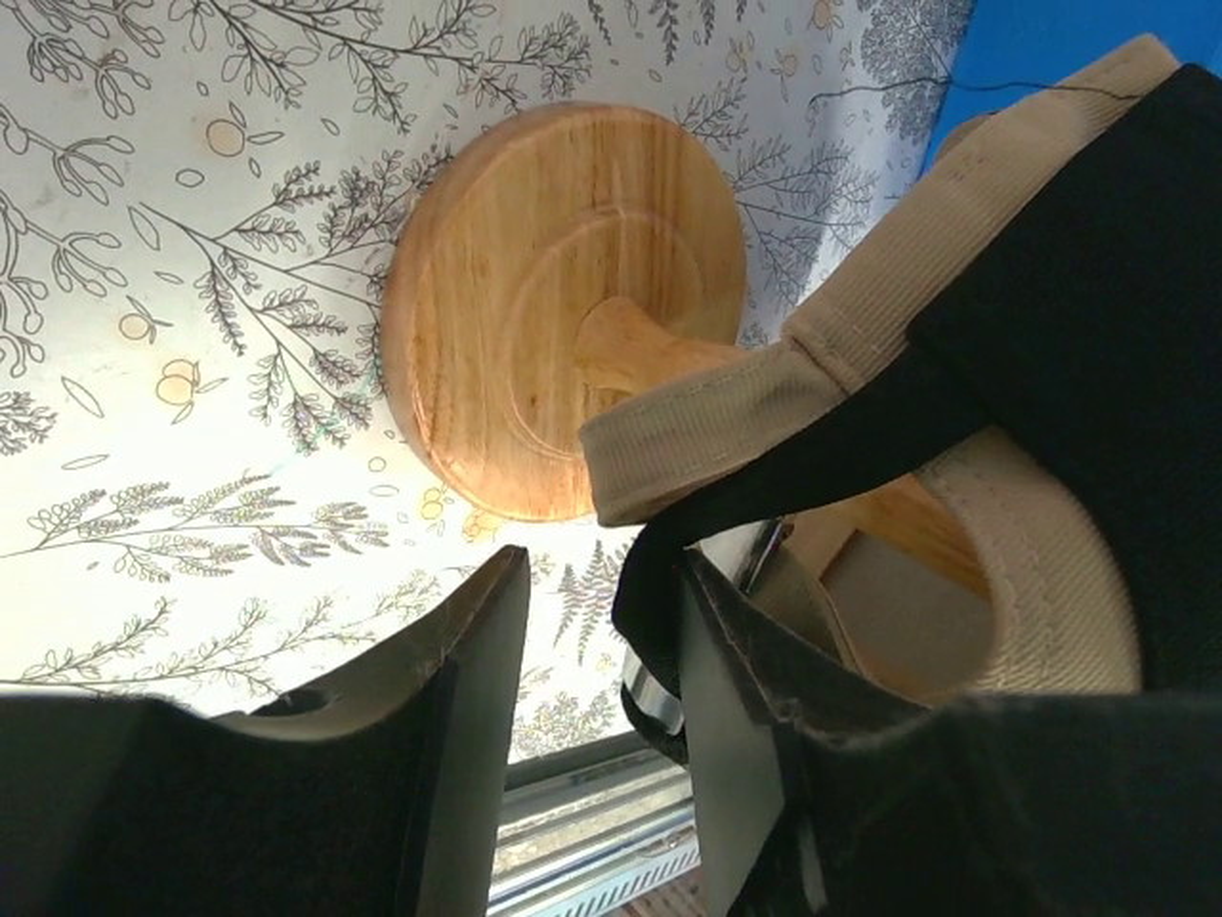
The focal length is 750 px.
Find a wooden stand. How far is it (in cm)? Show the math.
Location: (569, 266)
Edge pixels: (415, 447), (703, 149)
Apparent size = sqrt((703 - 415)**2 + (447 - 149)**2) = 414 px
Actual size ~ 14.5 cm
Depth = focal length * actual size / apparent size = 750 * 14.5 / 414 = 26.3 cm
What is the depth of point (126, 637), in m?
0.23
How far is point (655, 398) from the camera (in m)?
0.14
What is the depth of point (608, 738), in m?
0.44
